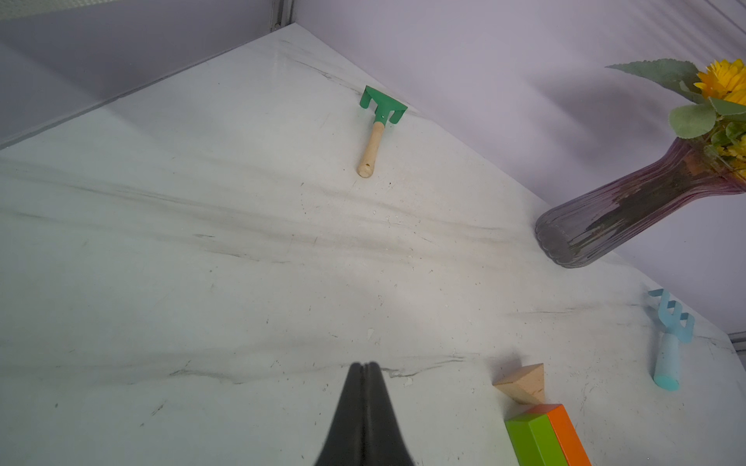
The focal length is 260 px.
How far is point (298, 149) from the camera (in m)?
0.343
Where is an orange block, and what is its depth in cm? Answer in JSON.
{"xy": [573, 450], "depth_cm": 25.0}
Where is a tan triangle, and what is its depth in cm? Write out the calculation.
Location: (522, 385)
Opposite edges: (495, 386), (544, 383)
Size in the image = √((544 - 495)² + (386 - 383)²) = 49 px
Physical size ≈ 4.9 cm
Distance from the camera = focal length × physical size / size in the image = 260 × 4.9 / 49 = 26.0 cm
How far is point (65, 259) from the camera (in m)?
0.197
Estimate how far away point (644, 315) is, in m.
0.477
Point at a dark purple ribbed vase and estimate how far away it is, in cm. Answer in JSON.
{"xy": [594, 222], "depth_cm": 39.2}
